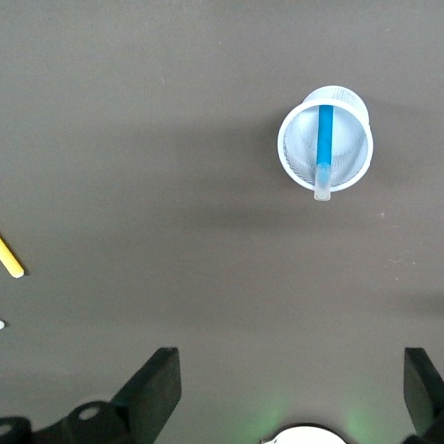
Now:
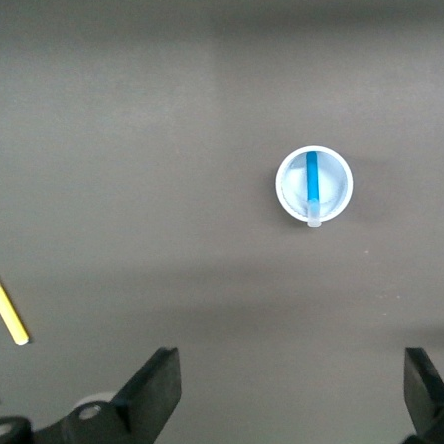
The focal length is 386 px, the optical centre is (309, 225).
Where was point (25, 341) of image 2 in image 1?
[21, 274]
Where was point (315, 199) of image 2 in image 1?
[325, 163]
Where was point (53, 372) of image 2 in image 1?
[53, 305]
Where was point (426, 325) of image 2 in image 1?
[440, 293]
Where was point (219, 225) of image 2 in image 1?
[215, 173]
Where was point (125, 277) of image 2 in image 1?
[115, 221]
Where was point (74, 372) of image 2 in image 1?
[73, 307]
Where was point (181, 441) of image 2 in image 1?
[183, 373]
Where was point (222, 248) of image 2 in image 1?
[218, 198]
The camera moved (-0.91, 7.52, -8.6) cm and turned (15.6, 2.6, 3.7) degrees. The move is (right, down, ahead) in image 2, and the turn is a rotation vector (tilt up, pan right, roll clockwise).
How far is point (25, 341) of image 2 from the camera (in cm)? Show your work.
Match in image 1: (21, 274)
Lens distortion: too large to triangulate
Depth by eye ~ 61.2 cm
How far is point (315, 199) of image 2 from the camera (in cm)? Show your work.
Match in image 1: (325, 163)
Lens distortion: small
Without the rotation = (325, 163) rotated by (-15.6, -2.6, -3.7) degrees = (307, 268)
Disparity in y = 268 - 199 = 69 px
Pixels from centre = 268 - 225 = 43 px
Depth = (focal length * move down - pixels from centre * move ahead) / disparity = (386 * 7.52 - 43 * (-8.6)) / 69 = (2902.72 - (-369.8)) / 69 = 3272.52 / 69 = 47.4 cm
